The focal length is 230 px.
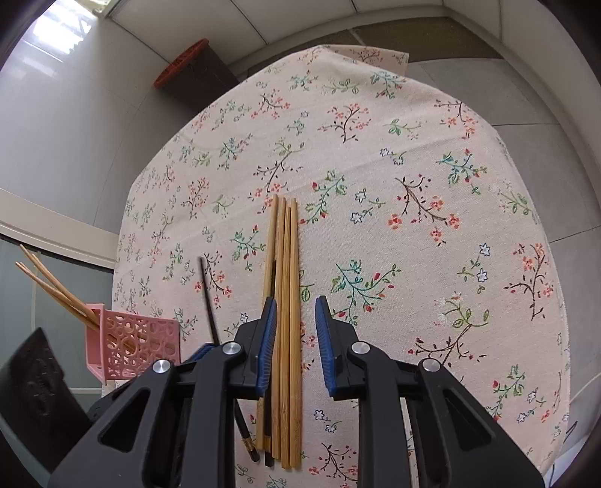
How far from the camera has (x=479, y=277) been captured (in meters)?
0.12

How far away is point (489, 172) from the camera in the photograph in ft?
0.42

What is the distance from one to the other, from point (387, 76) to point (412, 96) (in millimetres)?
39

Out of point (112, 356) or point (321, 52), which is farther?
point (321, 52)

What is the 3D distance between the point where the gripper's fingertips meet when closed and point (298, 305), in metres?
0.05

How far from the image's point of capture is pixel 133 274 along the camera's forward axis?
316mm

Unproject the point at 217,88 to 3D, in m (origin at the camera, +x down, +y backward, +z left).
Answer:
(-0.588, -0.662, 0.289)

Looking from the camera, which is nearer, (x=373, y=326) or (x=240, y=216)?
(x=373, y=326)

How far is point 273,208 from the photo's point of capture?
207 mm

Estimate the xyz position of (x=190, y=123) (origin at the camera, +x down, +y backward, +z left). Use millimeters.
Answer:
(-216, -326, 183)

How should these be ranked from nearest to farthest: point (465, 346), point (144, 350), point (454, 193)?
point (465, 346) → point (454, 193) → point (144, 350)

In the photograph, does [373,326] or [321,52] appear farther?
[321,52]

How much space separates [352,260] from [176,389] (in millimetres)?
139

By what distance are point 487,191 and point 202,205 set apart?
0.963 ft

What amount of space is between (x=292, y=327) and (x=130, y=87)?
93.0cm

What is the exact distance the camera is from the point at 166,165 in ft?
1.10

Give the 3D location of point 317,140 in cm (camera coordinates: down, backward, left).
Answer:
(-10.6, -20.9, -2.0)

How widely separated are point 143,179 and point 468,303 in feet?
1.74

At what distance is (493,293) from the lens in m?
0.11

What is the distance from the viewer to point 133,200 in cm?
38.6

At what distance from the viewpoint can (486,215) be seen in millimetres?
125

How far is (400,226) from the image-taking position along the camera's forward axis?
0.15 m

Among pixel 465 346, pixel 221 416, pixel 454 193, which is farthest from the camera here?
pixel 454 193

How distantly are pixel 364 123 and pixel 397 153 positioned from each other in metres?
0.05

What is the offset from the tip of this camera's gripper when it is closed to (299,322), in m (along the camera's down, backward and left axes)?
(0.020, -0.042, -0.001)

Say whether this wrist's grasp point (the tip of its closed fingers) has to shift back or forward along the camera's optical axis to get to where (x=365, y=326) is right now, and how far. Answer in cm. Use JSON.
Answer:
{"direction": "forward", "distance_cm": 2.1}

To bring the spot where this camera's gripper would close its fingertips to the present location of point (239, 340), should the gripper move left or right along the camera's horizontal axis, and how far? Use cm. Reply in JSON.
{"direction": "left", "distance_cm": 2.4}
